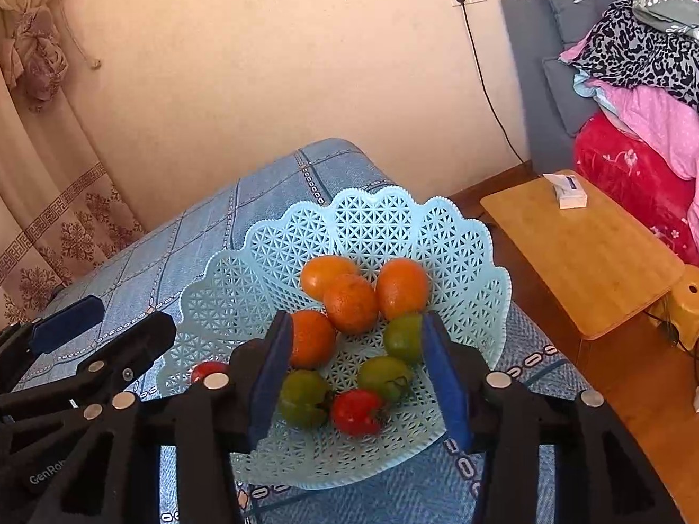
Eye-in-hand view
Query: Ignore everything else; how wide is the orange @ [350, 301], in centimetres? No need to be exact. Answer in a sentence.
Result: For the orange @ [350, 301], the width is 3cm.
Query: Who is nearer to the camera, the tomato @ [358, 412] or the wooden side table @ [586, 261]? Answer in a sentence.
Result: Of the tomato @ [358, 412] and the wooden side table @ [586, 261], the one in front from the camera's view is the tomato.
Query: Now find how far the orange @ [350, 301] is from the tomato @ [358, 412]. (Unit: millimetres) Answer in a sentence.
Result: As the crow flies, the tomato @ [358, 412] to the orange @ [350, 301] is 69mm.
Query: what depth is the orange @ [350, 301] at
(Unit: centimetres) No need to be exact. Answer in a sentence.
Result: In this image, the depth of the orange @ [350, 301] is roughly 19cm.
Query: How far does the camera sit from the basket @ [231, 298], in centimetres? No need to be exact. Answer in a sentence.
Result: The estimated depth of the basket @ [231, 298] from the camera is 24cm.
